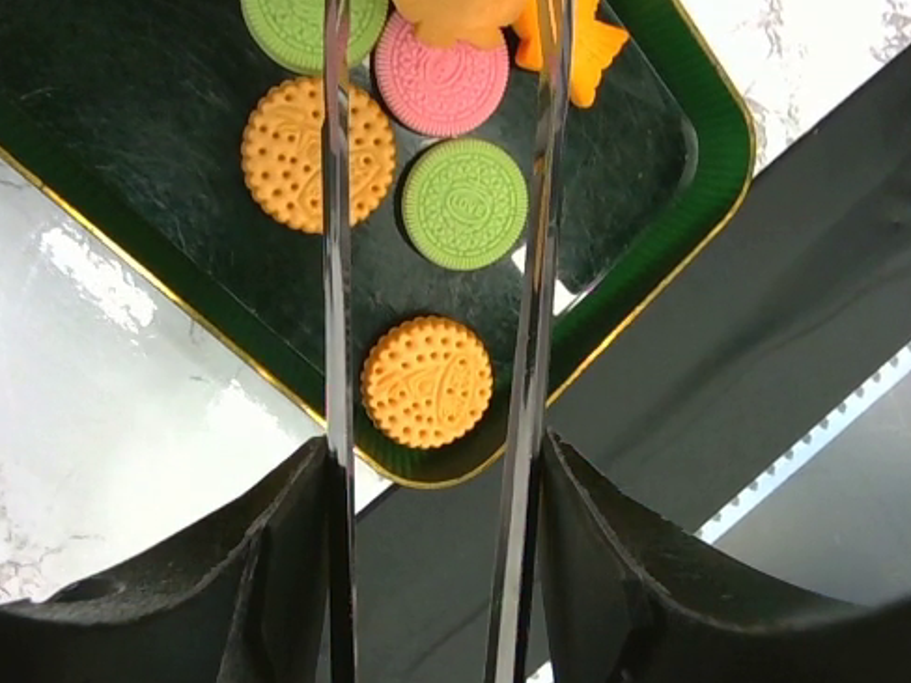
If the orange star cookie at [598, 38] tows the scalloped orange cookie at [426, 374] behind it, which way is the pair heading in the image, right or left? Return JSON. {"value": "right"}
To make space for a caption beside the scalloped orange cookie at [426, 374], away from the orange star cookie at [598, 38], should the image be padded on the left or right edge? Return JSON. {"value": "left"}
